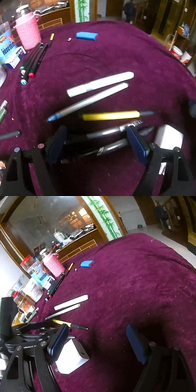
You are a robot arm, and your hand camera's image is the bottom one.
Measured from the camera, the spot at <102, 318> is 18 centimeters away.
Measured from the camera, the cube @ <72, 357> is 12 centimeters away.
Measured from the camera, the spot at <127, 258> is 29 centimeters away.
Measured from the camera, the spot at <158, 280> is 17 centimeters away.
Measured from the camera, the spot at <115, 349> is 13 centimeters away.
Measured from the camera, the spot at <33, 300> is 42 centimeters away.
